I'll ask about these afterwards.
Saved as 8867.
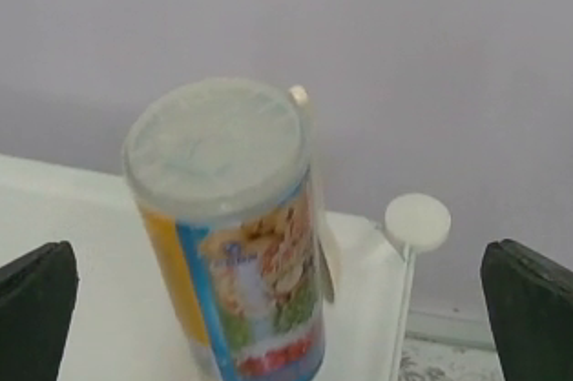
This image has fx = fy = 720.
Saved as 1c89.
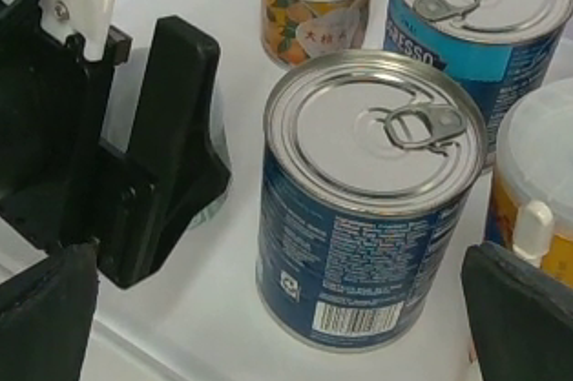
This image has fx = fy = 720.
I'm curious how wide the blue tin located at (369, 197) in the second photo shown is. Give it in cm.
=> About 7.8cm.
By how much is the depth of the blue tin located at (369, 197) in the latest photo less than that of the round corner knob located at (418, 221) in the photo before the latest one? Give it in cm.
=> 13.1cm.
